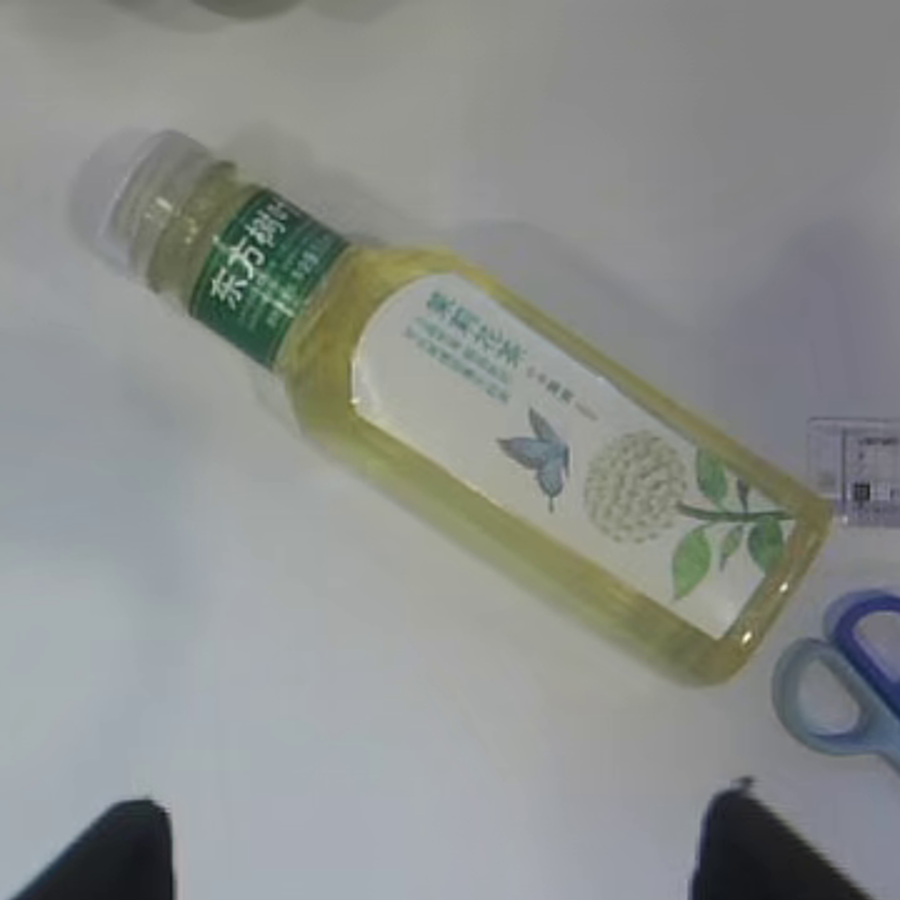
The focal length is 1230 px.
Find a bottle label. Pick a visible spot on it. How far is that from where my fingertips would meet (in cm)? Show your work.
Where the fingertips would meet: pixel (434, 883), depth ≈ 12.0 cm
Bottle label: pixel (456, 376), depth ≈ 31.0 cm
Forward = object depth - fingertip depth = 31.0 - 12.0 = 19.0 cm
Right of the fingertips ≈ 0.9 cm
Down from the fingertips ≈ -7.8 cm
Distance = √(forward² + right² + down²) = √(19.0² + 0.9² + (-7.8)²) = 20.6 cm
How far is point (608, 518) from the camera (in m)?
0.310
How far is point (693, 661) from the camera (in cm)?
31.7
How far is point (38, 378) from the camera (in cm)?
36.4
